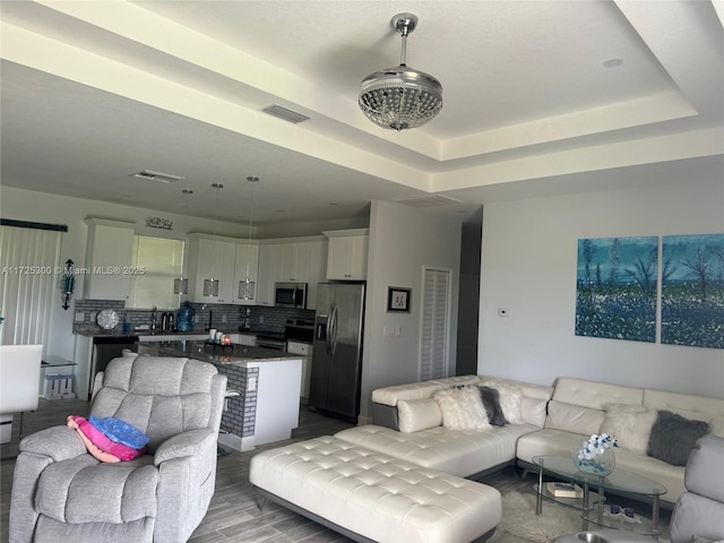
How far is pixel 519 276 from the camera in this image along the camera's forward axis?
215 inches

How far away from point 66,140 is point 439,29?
3.23 m

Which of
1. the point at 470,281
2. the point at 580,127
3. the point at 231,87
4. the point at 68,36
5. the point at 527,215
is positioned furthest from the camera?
the point at 470,281

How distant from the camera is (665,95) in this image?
3.41 m

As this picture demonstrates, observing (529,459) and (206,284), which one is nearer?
(529,459)

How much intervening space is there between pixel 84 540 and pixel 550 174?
170 inches

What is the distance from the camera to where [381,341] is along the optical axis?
578cm

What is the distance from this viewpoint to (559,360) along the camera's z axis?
199 inches

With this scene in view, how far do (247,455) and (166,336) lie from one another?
319 cm

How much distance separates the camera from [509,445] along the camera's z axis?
13.5 feet

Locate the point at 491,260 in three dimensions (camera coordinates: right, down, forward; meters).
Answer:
(1.57, -0.13, 5.71)

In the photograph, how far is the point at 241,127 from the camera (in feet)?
11.7

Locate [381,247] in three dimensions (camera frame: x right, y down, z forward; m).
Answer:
(0.24, -0.30, 5.73)

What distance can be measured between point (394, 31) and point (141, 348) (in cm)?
451

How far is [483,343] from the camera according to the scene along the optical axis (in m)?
5.69

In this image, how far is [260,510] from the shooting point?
3.29m

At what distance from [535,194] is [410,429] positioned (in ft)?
9.46

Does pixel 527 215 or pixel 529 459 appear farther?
pixel 527 215

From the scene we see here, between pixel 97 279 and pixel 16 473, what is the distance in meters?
4.68

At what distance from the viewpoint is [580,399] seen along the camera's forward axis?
4531mm

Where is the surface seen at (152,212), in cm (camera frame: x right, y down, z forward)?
(-337, -95, 759)

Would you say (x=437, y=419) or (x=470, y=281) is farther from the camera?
(x=470, y=281)

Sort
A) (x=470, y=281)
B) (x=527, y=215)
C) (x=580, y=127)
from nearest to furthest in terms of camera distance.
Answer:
1. (x=580, y=127)
2. (x=527, y=215)
3. (x=470, y=281)
